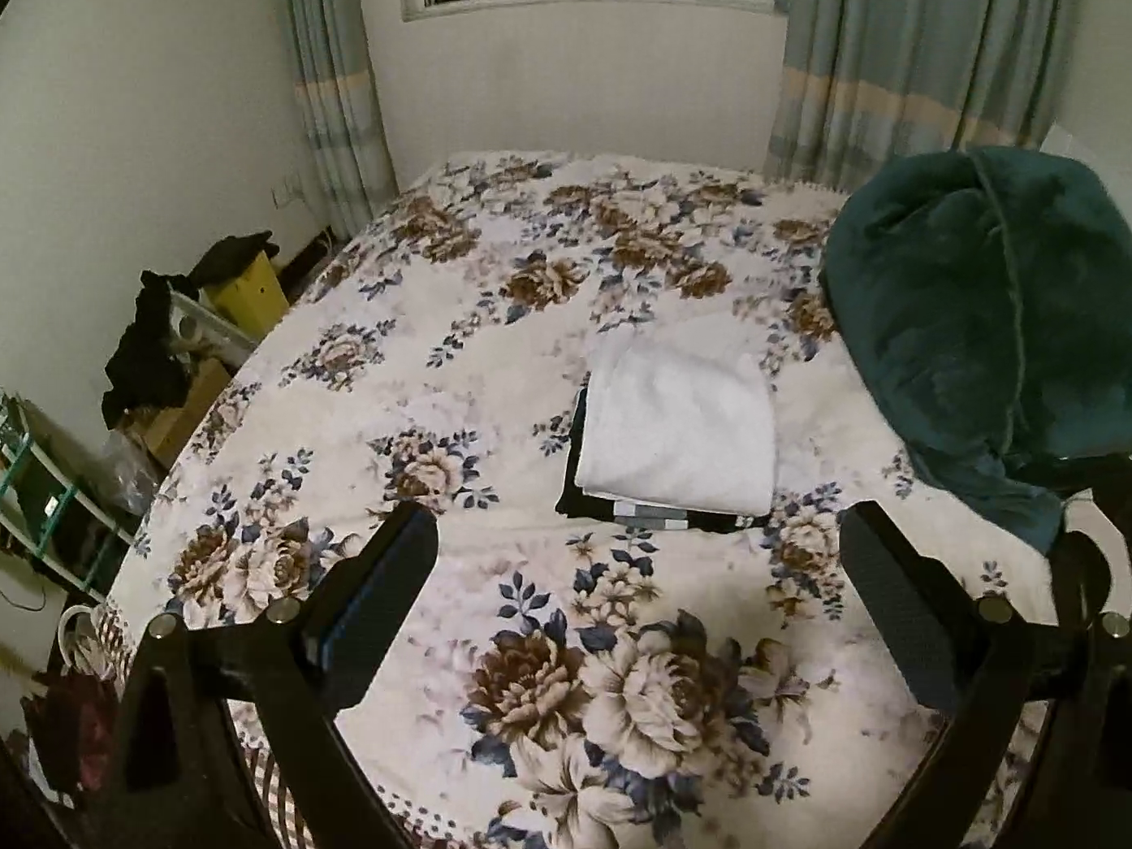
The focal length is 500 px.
[INFO] farther item, the bed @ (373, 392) vs the folded white cloth: The bed.
[INFO] the folded white cloth measured width: 10 inches.
[INFO] the dark folded garment z-depth: 26 inches.
[INFO] the bundled dark green blanket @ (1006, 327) camera range: 28 inches.
